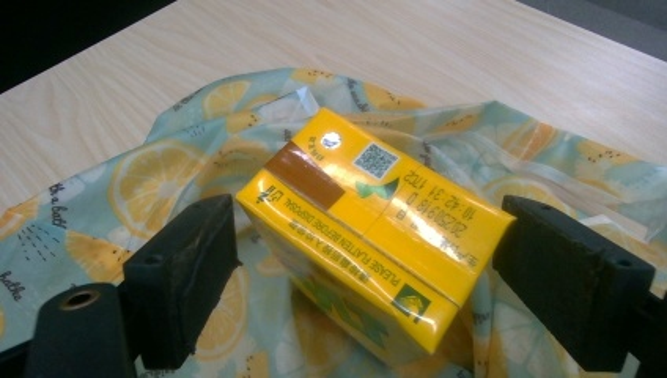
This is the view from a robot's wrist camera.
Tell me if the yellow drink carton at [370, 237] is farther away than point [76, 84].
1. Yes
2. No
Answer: 2
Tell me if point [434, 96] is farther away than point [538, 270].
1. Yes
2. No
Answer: 1
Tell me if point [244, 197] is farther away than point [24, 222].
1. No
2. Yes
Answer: 1
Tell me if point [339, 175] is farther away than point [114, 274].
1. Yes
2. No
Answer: 2
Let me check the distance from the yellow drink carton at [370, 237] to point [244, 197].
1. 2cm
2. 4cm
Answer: 2
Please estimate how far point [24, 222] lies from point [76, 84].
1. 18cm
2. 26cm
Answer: 1
